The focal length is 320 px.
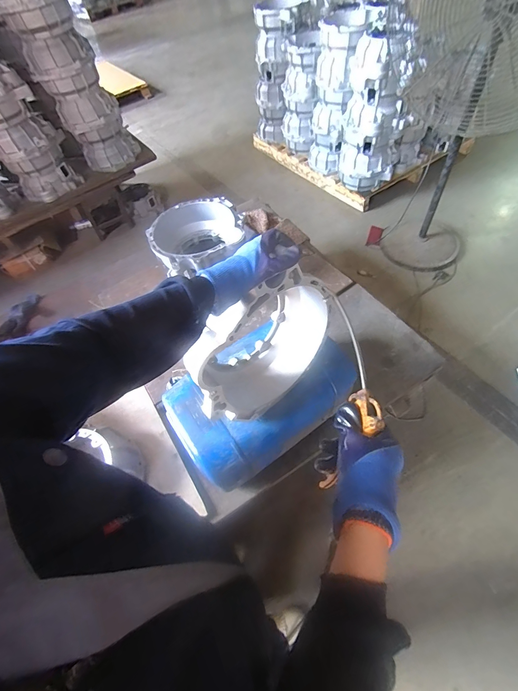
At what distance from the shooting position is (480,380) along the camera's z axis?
147.9cm

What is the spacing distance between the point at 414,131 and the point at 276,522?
2321 millimetres

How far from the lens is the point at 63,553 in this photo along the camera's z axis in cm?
19.0

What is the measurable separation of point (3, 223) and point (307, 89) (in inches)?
81.28

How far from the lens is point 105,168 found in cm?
212.6

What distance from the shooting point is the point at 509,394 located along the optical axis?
4.692 feet

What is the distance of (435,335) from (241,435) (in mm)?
1316

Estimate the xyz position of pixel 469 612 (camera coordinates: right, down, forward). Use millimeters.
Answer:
(677, 858, 1040)

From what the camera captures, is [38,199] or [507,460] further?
[38,199]

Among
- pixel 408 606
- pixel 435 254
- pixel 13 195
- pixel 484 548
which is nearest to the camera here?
pixel 408 606

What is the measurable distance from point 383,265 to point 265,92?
1600mm

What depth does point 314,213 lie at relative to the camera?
89.09 inches

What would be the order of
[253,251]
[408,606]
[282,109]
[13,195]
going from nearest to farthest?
1. [253,251]
2. [408,606]
3. [13,195]
4. [282,109]

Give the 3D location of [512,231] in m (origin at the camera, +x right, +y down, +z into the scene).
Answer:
(1.598, -0.717, 2.041)

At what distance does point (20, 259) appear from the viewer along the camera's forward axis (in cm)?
211.2

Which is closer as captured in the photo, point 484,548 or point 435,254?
point 484,548

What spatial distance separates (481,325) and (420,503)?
95.1cm

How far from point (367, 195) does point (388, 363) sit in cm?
153.2

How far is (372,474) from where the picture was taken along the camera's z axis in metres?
0.310

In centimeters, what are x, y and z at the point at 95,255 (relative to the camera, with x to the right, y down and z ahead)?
(-124.1, -68.2, 245.4)

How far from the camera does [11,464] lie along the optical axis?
0.199 metres

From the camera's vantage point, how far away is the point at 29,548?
181 mm
